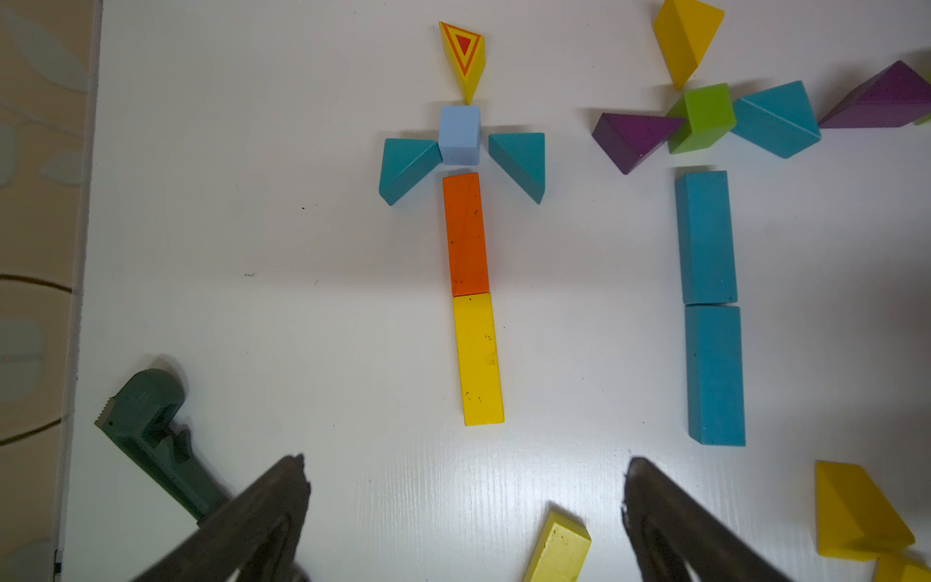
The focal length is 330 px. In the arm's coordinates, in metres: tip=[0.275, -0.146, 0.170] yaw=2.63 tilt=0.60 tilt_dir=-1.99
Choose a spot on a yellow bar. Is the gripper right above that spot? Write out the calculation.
Yellow bar: pixel (480, 379)
Spot straight below the gripper: (478, 389)
Error right in the picture ≈ 0.001 m
Error up in the picture ≈ 0.008 m
Picture right, in the arm's axes = (cos(yaw), sin(yaw)) = (cos(2.63), sin(2.63)) = (-0.872, 0.490)
Picture up, in the arm's axes = (-sin(yaw), cos(yaw)) = (-0.490, -0.872)
Move = error right × picture right + error up × picture up = 0.001 × (-0.872, 0.490) + 0.008 × (-0.490, -0.872) = (-0.005, -0.006) m
New position = tip + move = (0.275, -0.146) + (-0.005, -0.006) = (0.270, -0.152) m
Length of the move = √((-0.005)² + (-0.006)²) = 0.008 m
Lined up (within 0.02 m)? 0.008 < 0.02, so yes
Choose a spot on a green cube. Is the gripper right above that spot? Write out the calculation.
Green cube: pixel (706, 107)
Spot straight below the gripper: (478, 389)
Error right in the picture ≈ 0.161 m
Error up in the picture ≈ 0.183 m
Picture right, in the arm's axes = (cos(yaw), sin(yaw)) = (cos(2.63), sin(2.63)) = (-0.872, 0.490)
Picture up, in the arm's axes = (-sin(yaw), cos(yaw)) = (-0.490, -0.872)
Move = error right × picture right + error up × picture up = 0.161 × (-0.872, 0.490) + 0.183 × (-0.490, -0.872) = (-0.230, -0.081) m
New position = tip + move = (0.275, -0.146) + (-0.230, -0.081) = (0.045, -0.227) m
Length of the move = √((-0.230)² + (-0.081)²) = 0.244 m
Lined up (within 0.02 m)? 0.244 ≥ 0.02, so no
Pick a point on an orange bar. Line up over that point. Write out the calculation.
Orange bar: pixel (460, 186)
Spot straight below the gripper: (478, 389)
Error right in the picture ≈ -0.012 m
Error up in the picture ≈ 0.146 m
Picture right, in the arm's axes = (cos(yaw), sin(yaw)) = (cos(2.63), sin(2.63)) = (-0.872, 0.490)
Picture up, in the arm's axes = (-sin(yaw), cos(yaw)) = (-0.490, -0.872)
Move = error right × picture right + error up × picture up = -0.012 × (-0.872, 0.490) + 0.146 × (-0.490, -0.872) = (-0.061, -0.133) m
New position = tip + move = (0.275, -0.146) + (-0.061, -0.133) = (0.214, -0.279) m
Length of the move = √((-0.061)² + (-0.133)²) = 0.146 m
Lined up already (within 0.02 m)? 0.146 ≥ 0.02, so no
